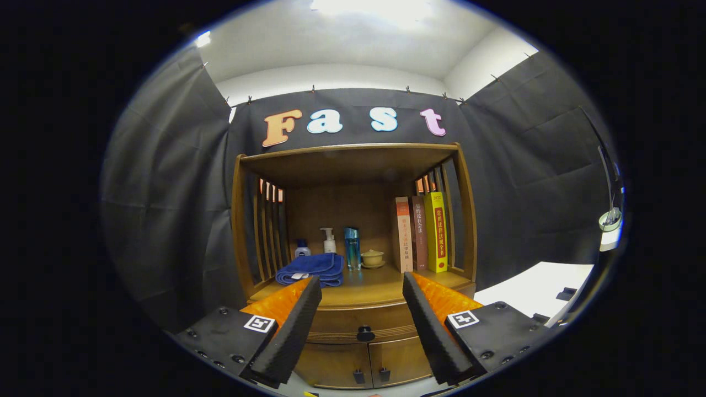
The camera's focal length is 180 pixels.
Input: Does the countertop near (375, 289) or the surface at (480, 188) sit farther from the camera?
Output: surface at (480, 188)
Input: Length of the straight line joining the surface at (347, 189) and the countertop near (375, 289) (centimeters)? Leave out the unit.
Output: 47.6
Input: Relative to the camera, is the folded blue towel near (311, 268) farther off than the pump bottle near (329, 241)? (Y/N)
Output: N
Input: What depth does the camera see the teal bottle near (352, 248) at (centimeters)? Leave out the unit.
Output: 66.3
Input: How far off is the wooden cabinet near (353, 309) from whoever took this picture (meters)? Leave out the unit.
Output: 0.329
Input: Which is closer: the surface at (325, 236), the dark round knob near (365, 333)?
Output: dark round knob near (365, 333)
